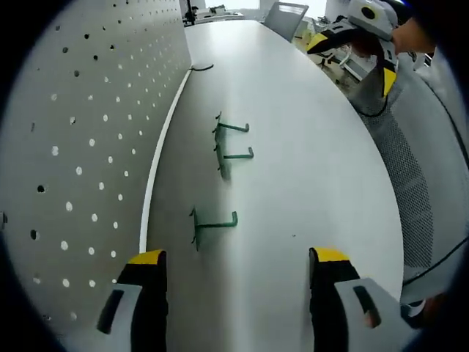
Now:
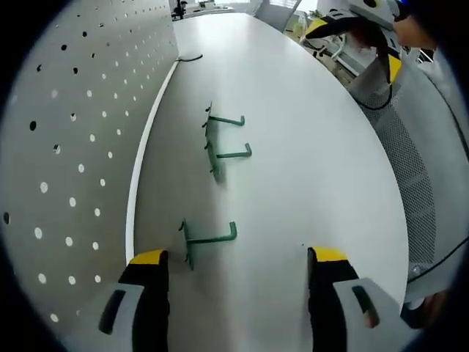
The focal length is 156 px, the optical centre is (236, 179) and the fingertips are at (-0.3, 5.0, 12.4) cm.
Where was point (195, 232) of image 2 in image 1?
[203, 218]
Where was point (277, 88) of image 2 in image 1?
[281, 98]
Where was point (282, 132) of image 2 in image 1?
[282, 137]
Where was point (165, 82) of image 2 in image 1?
[179, 90]
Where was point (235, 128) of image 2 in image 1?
[240, 134]
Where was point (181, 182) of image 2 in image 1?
[192, 177]
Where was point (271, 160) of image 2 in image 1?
[273, 162]
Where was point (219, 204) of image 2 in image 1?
[224, 198]
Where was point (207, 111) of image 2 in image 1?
[217, 119]
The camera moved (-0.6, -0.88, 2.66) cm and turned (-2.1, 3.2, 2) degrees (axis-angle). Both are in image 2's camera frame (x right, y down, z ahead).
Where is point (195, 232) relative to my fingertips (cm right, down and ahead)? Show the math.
Match in image 1: (203, 218)
Lens distortion: too large to triangulate
Depth: about 12.4 cm
Right of the camera: about -3.5 cm
Down from the camera: about 4.5 cm
From the fingertips = (right, down, depth) - fingertips = (-3.5, 4.5, 12.4) - (-0.3, 5.0, 12.4) = (-3.2, -0.5, 0.0) cm
Is that point where the fingertips would close? maybe
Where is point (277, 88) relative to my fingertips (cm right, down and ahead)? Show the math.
Match in image 1: (281, 98)
Lens distortion: too large to triangulate
Depth: about 20.5 cm
Right of the camera: about 6.3 cm
Down from the camera: about -14.1 cm
From the fingertips = (right, down, depth) - fingertips = (6.3, -14.1, 20.5) - (-0.3, 5.0, 12.4) = (6.6, -19.1, 8.1) cm
Is that point where the fingertips would close? no
